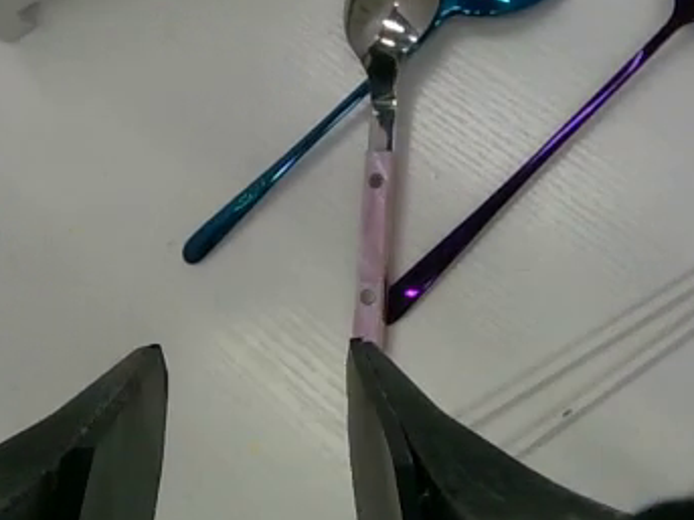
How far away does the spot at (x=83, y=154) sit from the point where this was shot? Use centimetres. 40 cm.
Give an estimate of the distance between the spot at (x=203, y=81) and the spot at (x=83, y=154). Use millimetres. 76 mm.
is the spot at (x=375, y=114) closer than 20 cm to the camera No.
